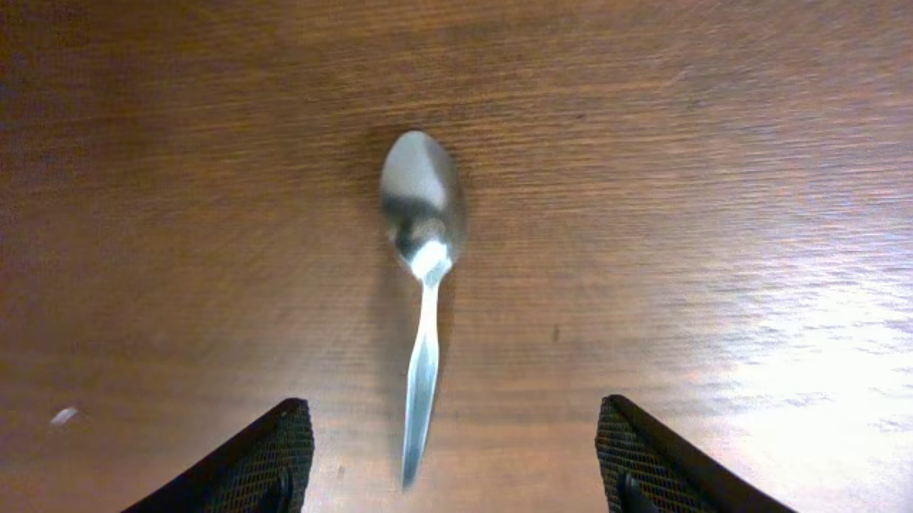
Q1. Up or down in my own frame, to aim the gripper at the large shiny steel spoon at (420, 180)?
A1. Up.

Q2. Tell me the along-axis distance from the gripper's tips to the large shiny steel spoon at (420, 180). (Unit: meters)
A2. 0.063 meters.

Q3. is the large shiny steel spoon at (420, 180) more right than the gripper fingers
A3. Nope.

